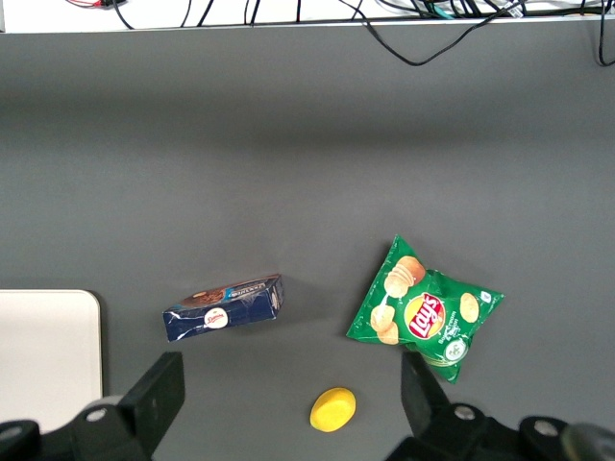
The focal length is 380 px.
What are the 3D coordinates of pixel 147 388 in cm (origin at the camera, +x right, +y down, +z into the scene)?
(-4.9, 4.7, 11.2)

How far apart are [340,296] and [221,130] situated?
0.330m

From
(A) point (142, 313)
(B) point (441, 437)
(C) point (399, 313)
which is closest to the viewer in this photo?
(B) point (441, 437)

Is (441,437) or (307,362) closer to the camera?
(441,437)

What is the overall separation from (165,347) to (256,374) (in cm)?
16.8

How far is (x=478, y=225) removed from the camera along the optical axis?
2.023ft

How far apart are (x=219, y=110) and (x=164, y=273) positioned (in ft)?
0.908

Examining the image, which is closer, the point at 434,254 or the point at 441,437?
the point at 441,437

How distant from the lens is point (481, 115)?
609mm

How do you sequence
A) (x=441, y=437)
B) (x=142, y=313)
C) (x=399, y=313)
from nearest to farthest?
(x=441, y=437), (x=399, y=313), (x=142, y=313)

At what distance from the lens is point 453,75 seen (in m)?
0.607

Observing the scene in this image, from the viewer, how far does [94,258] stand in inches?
24.45

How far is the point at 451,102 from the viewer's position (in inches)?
23.96

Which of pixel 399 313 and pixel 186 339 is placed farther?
pixel 186 339

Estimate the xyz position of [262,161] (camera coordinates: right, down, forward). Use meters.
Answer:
(-0.081, -0.106, 0.612)

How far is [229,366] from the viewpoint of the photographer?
63.0 centimetres

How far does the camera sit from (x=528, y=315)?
628 mm

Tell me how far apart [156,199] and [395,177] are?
387 millimetres

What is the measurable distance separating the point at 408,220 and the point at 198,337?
1.295 ft

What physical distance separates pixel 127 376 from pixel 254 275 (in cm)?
28.0

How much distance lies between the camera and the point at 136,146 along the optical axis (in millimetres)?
613

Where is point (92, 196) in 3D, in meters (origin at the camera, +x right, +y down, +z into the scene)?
(-0.355, -0.050, 0.616)

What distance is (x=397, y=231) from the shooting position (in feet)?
2.020
